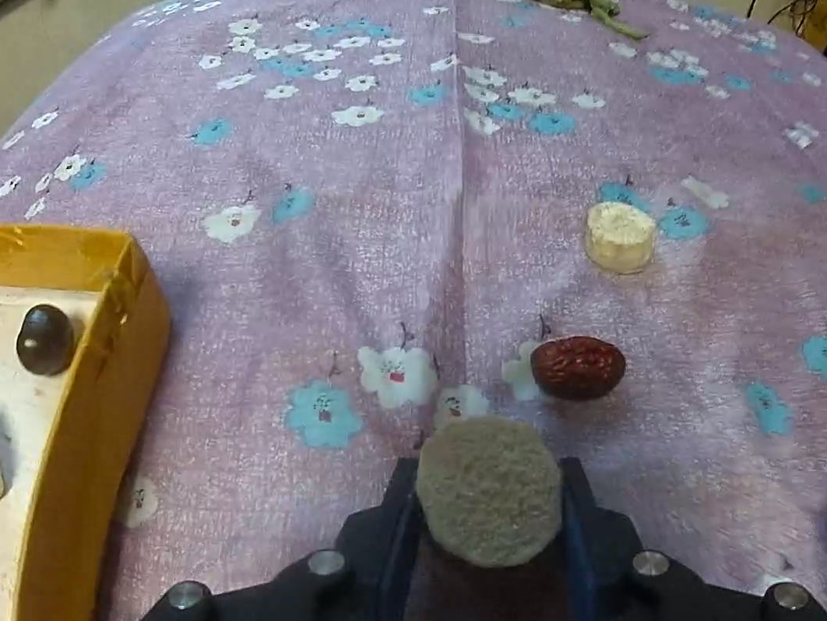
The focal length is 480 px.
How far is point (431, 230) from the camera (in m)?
0.18
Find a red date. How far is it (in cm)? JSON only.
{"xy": [577, 366], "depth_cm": 13.9}
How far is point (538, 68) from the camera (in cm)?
27.1
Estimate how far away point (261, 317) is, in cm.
15.4
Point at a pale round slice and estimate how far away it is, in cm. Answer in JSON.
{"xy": [620, 238], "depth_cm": 17.0}
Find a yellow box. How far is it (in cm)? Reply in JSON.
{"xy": [89, 372], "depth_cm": 10.0}
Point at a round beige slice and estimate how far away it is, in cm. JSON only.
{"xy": [490, 493], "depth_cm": 9.8}
